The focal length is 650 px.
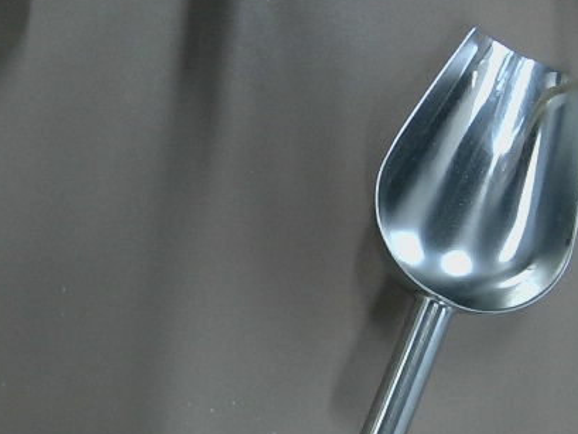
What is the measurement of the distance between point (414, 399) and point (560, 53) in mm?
201

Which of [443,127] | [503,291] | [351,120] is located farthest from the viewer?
[351,120]

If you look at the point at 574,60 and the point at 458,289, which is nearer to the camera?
the point at 458,289

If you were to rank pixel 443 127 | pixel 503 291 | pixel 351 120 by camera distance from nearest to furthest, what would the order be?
1. pixel 503 291
2. pixel 443 127
3. pixel 351 120

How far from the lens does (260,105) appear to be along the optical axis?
1.107ft

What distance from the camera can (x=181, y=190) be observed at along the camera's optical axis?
0.330 m

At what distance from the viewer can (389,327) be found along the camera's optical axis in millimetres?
331

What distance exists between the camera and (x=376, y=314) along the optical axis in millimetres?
331

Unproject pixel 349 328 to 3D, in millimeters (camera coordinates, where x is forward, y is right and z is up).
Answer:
(329, 31, -57)

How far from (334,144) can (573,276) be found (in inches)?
5.59

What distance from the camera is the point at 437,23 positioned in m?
0.349

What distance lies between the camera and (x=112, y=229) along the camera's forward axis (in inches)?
12.79

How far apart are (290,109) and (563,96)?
0.136 m

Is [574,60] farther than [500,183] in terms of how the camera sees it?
Yes

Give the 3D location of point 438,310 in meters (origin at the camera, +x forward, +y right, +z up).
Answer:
(0.287, 0.066, -0.041)

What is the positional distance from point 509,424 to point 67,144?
26.5cm

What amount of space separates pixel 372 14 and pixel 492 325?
17.2 centimetres

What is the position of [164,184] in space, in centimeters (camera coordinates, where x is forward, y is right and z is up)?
(32.9, -6.2, 1.6)

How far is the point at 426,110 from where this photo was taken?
1.025 feet

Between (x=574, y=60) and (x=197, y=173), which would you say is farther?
(x=574, y=60)

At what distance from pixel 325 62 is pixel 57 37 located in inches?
5.35

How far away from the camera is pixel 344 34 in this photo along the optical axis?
0.345 metres

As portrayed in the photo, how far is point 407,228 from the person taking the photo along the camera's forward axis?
30.7 centimetres
